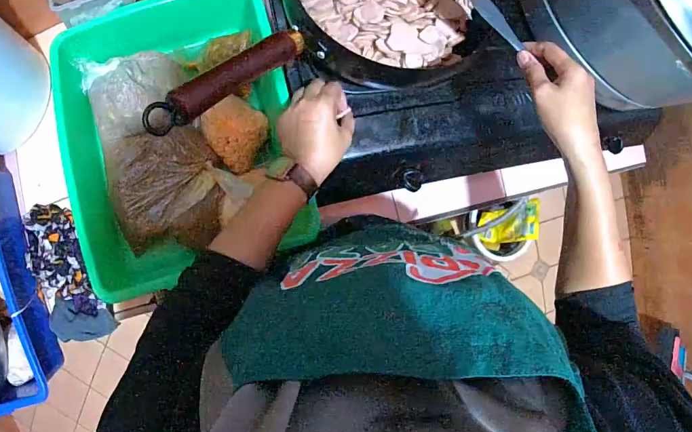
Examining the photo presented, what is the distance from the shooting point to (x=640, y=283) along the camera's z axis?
1744 millimetres

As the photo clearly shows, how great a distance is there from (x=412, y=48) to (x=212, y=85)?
260mm

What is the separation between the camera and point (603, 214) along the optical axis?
13.71 inches

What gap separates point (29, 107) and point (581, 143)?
2.532 feet

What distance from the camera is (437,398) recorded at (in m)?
0.19

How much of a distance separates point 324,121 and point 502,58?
11.74 inches

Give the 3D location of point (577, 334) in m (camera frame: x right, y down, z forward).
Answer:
(0.223, 0.108, 0.343)

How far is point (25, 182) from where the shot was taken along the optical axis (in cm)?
54.6

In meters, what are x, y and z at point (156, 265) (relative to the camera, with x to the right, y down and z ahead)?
(-0.250, 0.062, 0.507)

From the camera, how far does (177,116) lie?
11.84 inches

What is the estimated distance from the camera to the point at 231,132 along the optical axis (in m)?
0.56

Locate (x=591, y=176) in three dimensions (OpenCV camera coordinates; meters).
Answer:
(0.233, -0.042, 0.345)

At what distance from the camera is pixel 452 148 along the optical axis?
568 millimetres

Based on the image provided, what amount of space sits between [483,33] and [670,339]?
6.034 feet

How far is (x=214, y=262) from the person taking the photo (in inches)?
15.01

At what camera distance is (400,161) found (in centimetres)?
56.1

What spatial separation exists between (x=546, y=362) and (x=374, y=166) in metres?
0.39
